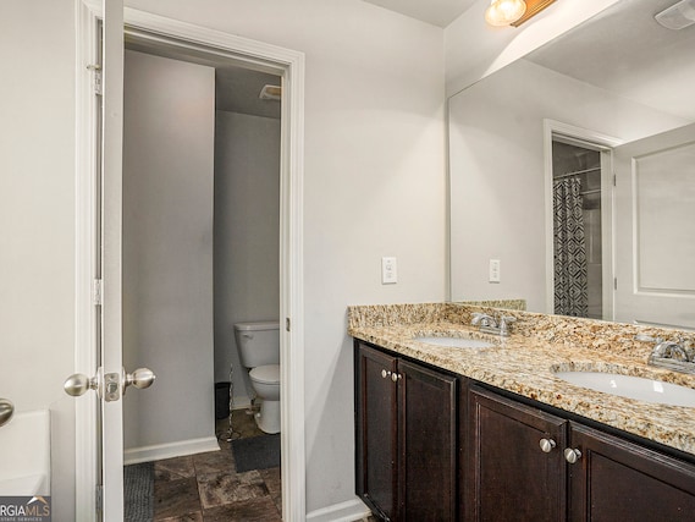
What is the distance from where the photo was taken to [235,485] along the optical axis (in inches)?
89.6

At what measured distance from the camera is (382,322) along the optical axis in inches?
79.4

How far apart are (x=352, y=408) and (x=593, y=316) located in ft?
3.65

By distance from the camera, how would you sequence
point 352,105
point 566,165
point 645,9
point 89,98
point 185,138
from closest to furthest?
point 89,98
point 645,9
point 566,165
point 352,105
point 185,138

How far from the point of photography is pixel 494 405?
117cm

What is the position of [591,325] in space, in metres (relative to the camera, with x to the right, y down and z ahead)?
(0.90, 0.24, 1.50)

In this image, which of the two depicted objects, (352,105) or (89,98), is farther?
(352,105)

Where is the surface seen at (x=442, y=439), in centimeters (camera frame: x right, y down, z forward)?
(32, 59, 138)

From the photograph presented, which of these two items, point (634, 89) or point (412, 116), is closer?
point (634, 89)

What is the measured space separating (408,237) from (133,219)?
5.51ft

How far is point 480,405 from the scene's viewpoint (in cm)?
122

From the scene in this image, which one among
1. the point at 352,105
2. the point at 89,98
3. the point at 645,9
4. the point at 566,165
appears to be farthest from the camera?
the point at 352,105

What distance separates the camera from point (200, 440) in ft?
8.97

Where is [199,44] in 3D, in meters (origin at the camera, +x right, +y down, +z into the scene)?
(-0.59, -0.86, 1.70)

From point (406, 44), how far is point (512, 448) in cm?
191

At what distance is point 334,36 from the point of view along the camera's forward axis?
1.95 m

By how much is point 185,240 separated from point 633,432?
254cm

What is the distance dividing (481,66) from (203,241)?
1.94 m

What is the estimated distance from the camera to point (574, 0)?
61.5 inches

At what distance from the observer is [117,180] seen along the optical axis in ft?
2.96

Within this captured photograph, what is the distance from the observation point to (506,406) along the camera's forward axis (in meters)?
1.13

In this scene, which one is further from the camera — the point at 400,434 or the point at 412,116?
the point at 412,116

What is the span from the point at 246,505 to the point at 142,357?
1.10m
